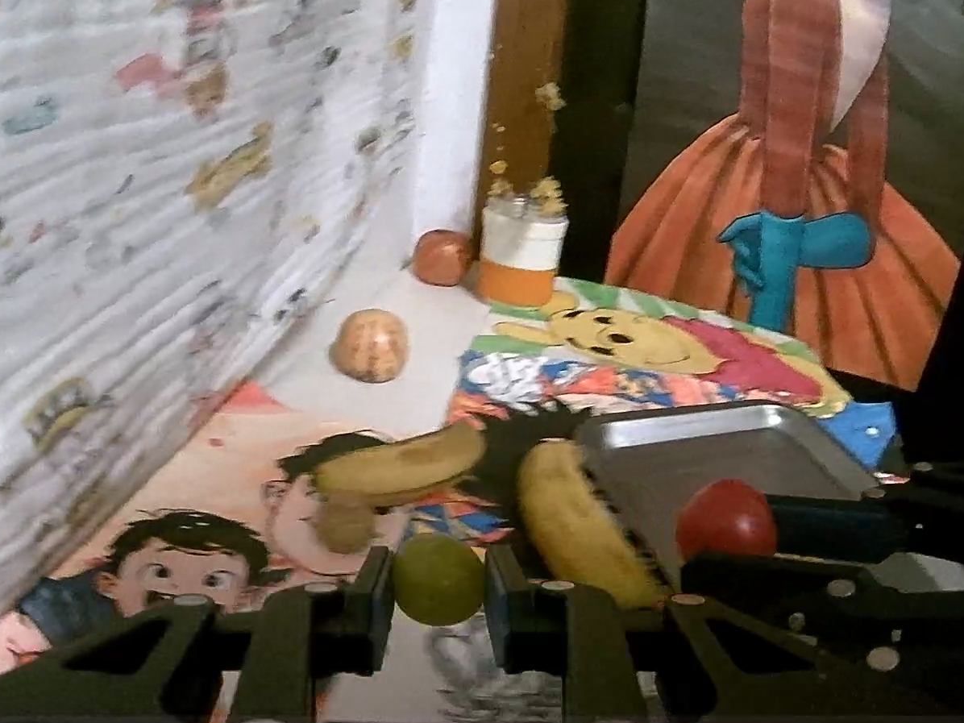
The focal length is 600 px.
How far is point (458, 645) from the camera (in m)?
0.23
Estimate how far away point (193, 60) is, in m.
0.20
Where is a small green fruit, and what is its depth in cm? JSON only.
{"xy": [437, 578], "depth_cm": 14.1}
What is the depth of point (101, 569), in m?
0.23
